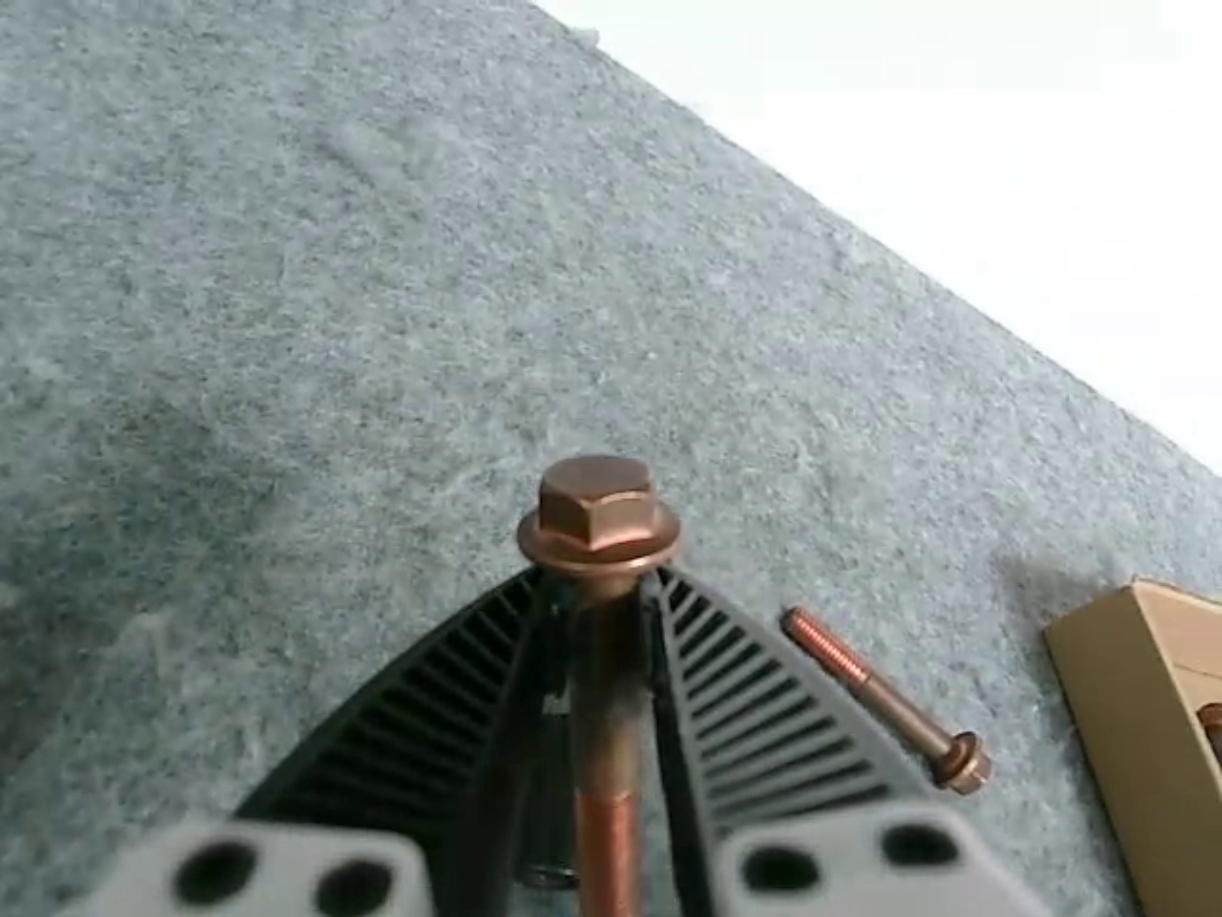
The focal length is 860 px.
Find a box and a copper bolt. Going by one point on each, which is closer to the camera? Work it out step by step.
Box: pixel (1135, 654), depth ≈ 29.8 cm
Copper bolt: pixel (961, 765), depth ≈ 25.3 cm
Depths: 25.3 < 29.8
Closer: copper bolt
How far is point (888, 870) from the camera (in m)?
0.070
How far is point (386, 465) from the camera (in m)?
0.222
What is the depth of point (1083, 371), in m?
0.490
